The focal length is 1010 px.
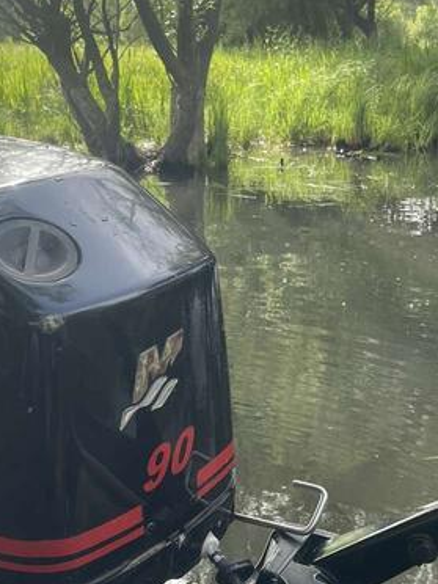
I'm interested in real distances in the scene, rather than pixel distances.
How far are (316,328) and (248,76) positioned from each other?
9125mm

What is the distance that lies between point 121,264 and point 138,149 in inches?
328

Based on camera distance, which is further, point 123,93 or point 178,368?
point 123,93

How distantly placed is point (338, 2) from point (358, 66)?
36.2 feet

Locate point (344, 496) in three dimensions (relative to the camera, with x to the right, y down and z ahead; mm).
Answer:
(392, 640, 3276)

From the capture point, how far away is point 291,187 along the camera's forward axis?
9.09 metres

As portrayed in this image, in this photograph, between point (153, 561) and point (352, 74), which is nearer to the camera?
point (153, 561)

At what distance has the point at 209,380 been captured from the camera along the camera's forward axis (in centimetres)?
188

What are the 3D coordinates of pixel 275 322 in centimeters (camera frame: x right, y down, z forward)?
(28, 15, 509)

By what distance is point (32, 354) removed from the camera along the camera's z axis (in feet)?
5.13

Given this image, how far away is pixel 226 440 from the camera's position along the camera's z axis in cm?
195

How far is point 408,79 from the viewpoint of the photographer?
1253 cm

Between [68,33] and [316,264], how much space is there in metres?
3.05

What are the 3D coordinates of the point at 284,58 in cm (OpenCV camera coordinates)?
(98, -348, 1496)

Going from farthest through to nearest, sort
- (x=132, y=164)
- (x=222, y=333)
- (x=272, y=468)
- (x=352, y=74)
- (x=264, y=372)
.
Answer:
(x=352, y=74), (x=132, y=164), (x=264, y=372), (x=272, y=468), (x=222, y=333)

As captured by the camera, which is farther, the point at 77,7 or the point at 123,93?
the point at 123,93

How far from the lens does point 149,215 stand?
193cm

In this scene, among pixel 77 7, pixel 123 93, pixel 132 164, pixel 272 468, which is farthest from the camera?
pixel 123 93

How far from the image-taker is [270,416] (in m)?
3.90

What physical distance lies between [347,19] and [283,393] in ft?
67.8

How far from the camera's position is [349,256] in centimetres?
654

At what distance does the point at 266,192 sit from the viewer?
8827 millimetres

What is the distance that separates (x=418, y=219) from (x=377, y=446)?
433 centimetres
